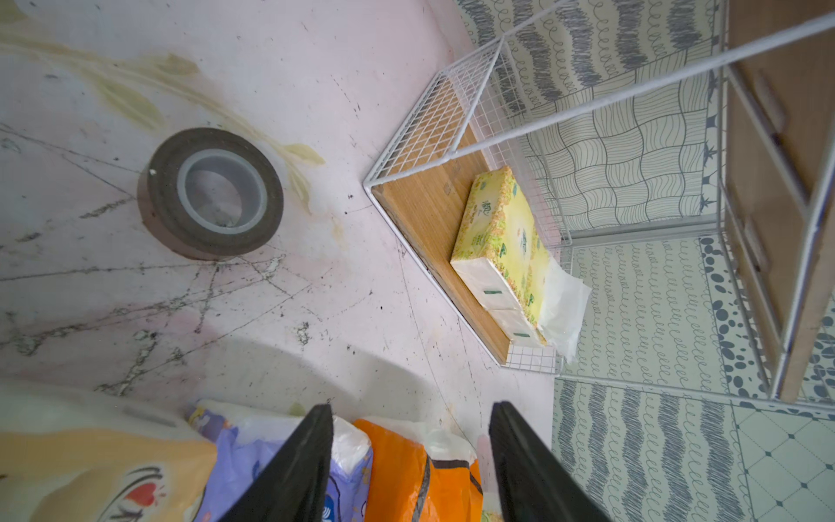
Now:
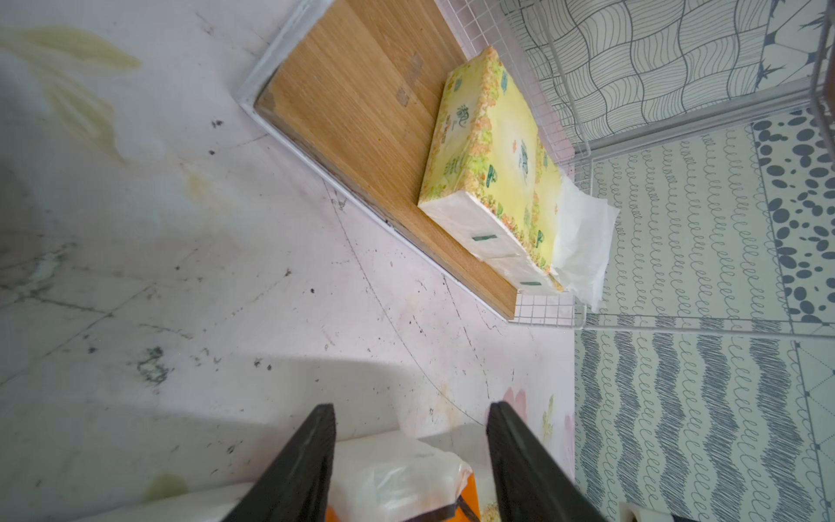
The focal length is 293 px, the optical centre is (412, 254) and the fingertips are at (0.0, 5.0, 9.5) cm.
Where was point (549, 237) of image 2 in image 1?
[537, 300]
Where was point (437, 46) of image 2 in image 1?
[470, 156]
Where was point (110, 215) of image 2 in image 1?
[300, 242]
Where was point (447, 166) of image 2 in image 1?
[474, 239]
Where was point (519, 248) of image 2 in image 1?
[516, 303]
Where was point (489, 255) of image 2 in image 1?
[493, 306]
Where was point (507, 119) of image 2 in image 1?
[515, 214]
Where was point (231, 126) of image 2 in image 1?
[356, 199]
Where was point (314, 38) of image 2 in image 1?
[405, 150]
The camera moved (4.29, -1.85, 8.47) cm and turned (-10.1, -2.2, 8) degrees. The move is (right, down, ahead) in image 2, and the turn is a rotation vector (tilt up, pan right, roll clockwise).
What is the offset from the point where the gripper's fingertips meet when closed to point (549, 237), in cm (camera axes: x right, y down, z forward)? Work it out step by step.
Match in image 1: (537, 300)
Lens distortion: small
Without the rotation = (537, 300) rotated by (10.1, 2.2, -8) degrees = (551, 230)
Shift in y = 230 - 237 = -7 px, too small to triangulate
Depth by eye ~ 26.6 cm
Right of the camera = (x - centre x) * depth / focal length = (549 - 412) * 26.6 / 293 = 12.4 cm
Down from the camera = (y - centre y) * depth / focal length = (237 - 254) * 26.6 / 293 = -1.5 cm
Offset = (right, down, depth) - fingertips = (12.4, -1.5, 26.6) - (0.0, 5.0, 9.5) = (12.4, -6.5, 17.1) cm
If I closed now, would that point be between the fingertips? no
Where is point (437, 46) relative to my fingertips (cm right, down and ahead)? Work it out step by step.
Match in image 1: (470, 156)
Lens distortion: small, but non-square pixels can throw off triangulation
Depth by eye ~ 25.0 cm
Right of the camera ~ 2.2 cm
Down from the camera ~ -16.6 cm
Offset = (right, down, depth) - fingertips = (2.2, -16.6, 25.0) - (0.0, 5.0, 9.5) = (2.2, -21.6, 15.5) cm
If I closed now, would that point be between the fingertips? no
